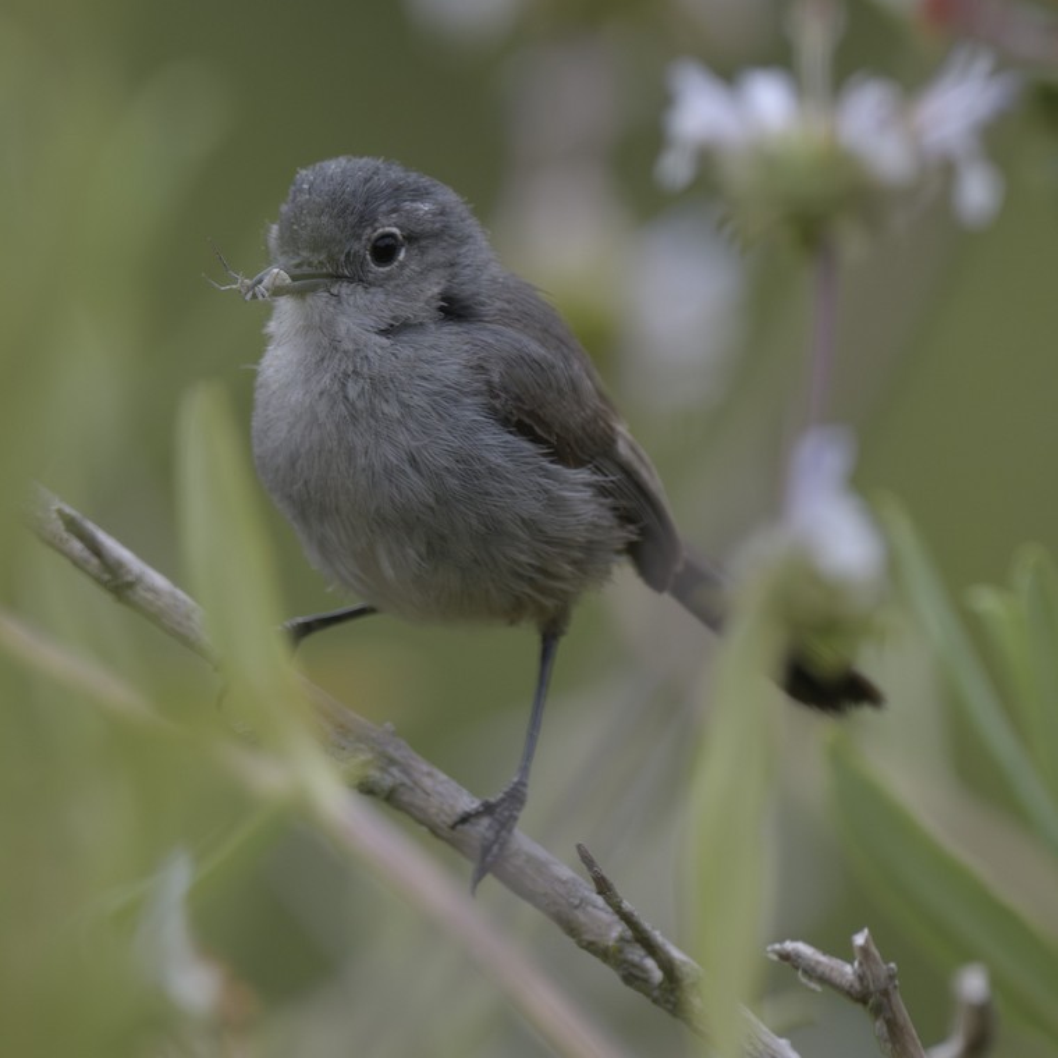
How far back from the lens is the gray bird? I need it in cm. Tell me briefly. Depth: 26.9 cm.
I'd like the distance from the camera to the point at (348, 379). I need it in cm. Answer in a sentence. The depth is 26.9 cm.
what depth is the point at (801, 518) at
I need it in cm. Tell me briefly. Approximately 18.2 cm.
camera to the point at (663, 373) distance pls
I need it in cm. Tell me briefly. Roughly 27.2 cm from the viewpoint.
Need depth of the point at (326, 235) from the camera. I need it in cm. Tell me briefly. Around 27.6 cm.
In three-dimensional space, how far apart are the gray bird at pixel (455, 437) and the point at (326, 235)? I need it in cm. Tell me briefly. Just about 2.4 cm.
